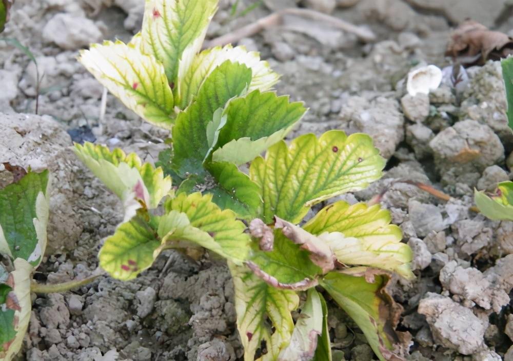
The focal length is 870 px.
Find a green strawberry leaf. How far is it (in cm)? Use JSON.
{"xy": [313, 172], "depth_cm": 39.2}
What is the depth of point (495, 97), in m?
0.468
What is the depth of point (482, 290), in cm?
40.0
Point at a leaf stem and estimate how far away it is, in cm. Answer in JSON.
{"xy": [61, 285], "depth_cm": 38.3}
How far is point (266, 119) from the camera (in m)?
0.383
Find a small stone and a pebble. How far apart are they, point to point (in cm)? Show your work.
Small stone: at (453, 324), depth ≈ 39.1 cm
Pebble: at (71, 32), depth ≈ 51.5 cm
Difference across the image ≈ 24.9 cm
Depth difference = 51.5 - 39.1 = 12.4 cm
Straight-line distance = √(difference across the image² + depth difference²) = √(24.9² + 12.4²) = 27.8 cm
